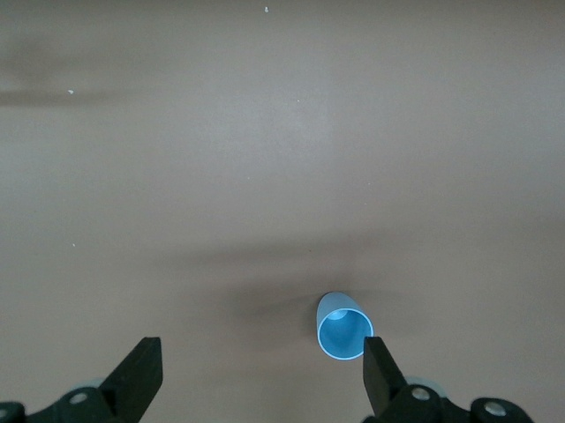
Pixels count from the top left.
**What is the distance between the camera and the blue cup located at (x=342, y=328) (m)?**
The depth is 0.563 m.

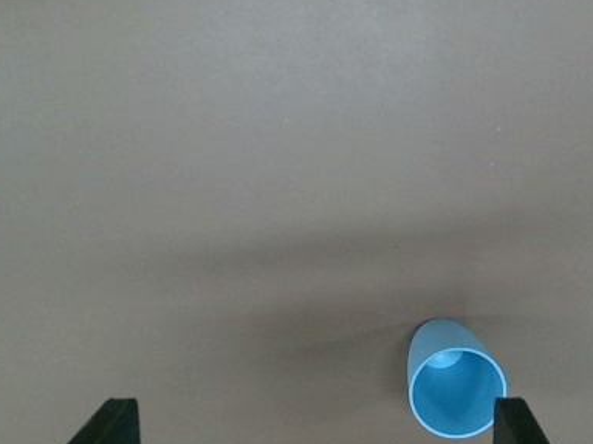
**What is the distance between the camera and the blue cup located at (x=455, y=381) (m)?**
The depth is 0.559 m.

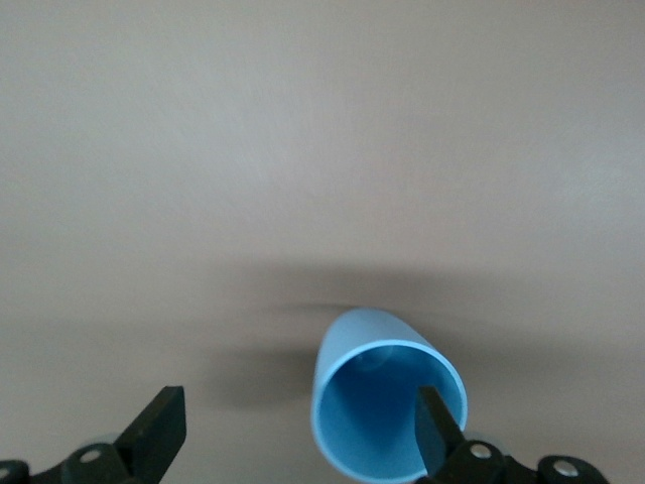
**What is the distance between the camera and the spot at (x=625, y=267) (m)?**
The depth is 0.298 m.

